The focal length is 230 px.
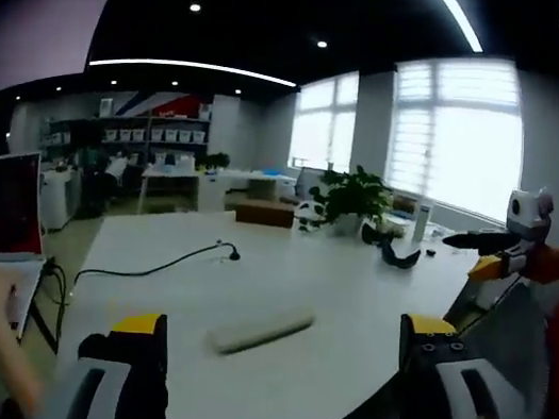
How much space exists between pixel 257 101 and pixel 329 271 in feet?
21.088

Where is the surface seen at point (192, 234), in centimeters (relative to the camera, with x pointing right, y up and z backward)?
(-37.3, -10.5, -91.1)

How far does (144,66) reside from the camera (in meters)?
3.841

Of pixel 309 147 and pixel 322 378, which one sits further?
pixel 309 147

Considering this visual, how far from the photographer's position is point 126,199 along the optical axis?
4.054 m

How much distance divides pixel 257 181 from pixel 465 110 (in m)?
3.696

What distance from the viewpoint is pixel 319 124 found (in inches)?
164.15

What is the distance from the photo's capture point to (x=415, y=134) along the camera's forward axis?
7.931 ft

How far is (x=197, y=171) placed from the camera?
3509 millimetres

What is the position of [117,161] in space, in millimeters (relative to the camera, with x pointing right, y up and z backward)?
(-3457, 1038, -3823)

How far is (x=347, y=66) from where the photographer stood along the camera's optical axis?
11.025 ft

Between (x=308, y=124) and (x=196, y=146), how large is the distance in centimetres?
304.4

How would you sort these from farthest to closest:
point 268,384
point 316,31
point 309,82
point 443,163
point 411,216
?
point 309,82
point 316,31
point 443,163
point 411,216
point 268,384

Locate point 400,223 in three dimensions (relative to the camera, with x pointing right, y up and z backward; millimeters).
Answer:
(695, -80, -1164)

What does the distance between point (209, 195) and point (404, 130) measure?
2.939 metres

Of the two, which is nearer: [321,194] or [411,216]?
[321,194]

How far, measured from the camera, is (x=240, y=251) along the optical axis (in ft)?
2.676

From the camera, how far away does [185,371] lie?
0.949 feet

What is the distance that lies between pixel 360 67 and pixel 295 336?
3.977 metres

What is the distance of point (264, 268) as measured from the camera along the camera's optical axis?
2.332ft

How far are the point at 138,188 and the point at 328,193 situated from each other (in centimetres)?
470.7

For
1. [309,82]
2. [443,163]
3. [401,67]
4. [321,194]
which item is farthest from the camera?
[309,82]

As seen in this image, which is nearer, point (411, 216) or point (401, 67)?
point (411, 216)
